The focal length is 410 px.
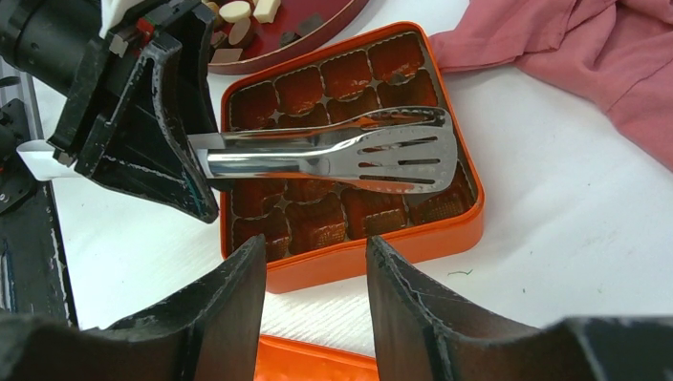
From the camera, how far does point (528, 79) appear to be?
0.350 metres

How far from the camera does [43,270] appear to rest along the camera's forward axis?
0.417 meters

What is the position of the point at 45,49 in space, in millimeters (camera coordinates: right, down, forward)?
(-146, -71, 201)

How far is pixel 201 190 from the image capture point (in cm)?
25.2

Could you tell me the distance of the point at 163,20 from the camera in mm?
201

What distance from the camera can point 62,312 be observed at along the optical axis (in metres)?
0.385

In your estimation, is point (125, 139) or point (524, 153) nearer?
point (125, 139)

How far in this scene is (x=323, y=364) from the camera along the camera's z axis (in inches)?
11.39

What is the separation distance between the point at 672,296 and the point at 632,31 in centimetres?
20.3

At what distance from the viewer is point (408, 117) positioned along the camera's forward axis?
24.0cm

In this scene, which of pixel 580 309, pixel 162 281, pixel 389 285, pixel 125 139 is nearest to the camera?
pixel 389 285

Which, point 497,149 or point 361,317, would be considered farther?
point 497,149

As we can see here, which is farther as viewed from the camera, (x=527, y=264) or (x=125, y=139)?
(x=527, y=264)

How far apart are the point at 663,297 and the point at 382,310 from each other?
0.795ft

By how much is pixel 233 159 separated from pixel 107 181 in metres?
0.075

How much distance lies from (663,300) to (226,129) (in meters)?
0.327

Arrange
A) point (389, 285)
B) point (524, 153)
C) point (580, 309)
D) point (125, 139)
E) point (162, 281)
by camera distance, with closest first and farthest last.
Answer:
point (389, 285) < point (125, 139) < point (580, 309) < point (524, 153) < point (162, 281)

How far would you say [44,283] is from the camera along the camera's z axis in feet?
1.342

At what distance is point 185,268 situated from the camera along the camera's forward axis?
0.366 meters

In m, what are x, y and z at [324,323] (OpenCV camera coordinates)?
(-0.009, 0.099, 0.307)

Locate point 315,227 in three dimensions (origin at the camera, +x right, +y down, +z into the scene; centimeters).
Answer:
(-1.6, 2.9, 32.4)

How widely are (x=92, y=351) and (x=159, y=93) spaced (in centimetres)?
18.2

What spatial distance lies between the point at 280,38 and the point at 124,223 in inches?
9.97
